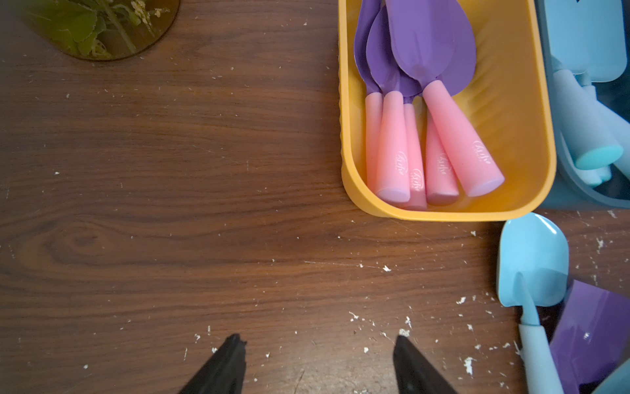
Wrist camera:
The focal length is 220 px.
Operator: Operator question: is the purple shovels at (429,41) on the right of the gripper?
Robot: yes
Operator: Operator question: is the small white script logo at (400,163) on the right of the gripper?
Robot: yes
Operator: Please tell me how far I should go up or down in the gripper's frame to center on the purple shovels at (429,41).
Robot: 12.5 cm up
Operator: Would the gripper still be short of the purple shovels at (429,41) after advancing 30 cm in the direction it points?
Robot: no
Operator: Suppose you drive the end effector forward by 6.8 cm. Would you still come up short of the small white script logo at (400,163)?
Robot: yes
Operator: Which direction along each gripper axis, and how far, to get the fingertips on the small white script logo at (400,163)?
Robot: 6.6 cm right / 3.9 cm up / 10.3 cm forward
